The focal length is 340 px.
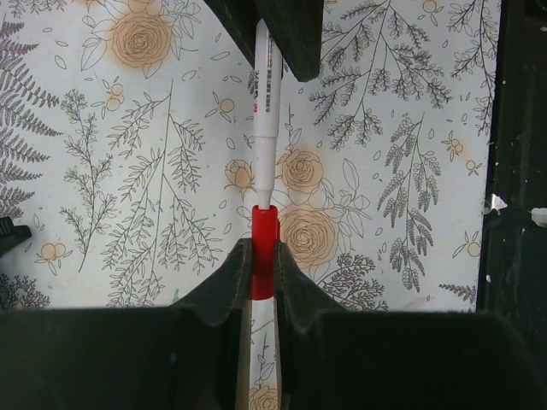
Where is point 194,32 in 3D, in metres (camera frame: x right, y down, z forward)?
(-0.049, -0.118, 0.225)

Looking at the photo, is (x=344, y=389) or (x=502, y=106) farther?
(x=502, y=106)

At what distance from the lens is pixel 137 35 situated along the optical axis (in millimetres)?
227

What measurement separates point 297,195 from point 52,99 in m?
0.178

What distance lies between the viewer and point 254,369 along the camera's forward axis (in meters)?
0.202

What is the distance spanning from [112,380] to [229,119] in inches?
7.95

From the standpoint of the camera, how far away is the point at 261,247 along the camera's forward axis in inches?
5.53

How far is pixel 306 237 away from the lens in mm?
208

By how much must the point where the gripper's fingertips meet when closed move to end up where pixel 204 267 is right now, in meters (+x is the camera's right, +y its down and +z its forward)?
(-0.037, 0.019, 0.060)

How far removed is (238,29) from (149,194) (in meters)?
0.129

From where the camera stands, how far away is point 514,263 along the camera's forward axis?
0.662ft

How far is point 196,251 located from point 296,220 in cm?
6.5

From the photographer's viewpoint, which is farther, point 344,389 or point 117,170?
point 117,170

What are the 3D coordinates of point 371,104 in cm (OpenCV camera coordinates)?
(6.7, -6.6, 21.4)

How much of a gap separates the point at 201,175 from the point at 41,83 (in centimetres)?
13.0

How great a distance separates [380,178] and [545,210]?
103mm

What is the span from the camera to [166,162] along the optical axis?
21.7 centimetres

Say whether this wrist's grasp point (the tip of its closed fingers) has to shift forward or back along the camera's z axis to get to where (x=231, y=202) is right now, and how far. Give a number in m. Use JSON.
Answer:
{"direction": "forward", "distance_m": 0.063}

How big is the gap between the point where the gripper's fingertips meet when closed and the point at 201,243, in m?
0.073

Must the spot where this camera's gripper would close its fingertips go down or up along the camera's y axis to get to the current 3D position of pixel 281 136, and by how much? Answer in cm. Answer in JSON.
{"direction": "up", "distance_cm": 6.4}

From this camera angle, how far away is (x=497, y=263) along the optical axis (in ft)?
0.663

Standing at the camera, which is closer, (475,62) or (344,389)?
(344,389)

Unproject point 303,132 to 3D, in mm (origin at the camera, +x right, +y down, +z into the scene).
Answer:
(24, -48, 214)

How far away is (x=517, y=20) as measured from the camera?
0.708 feet

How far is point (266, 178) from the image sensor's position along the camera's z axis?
5.25 inches
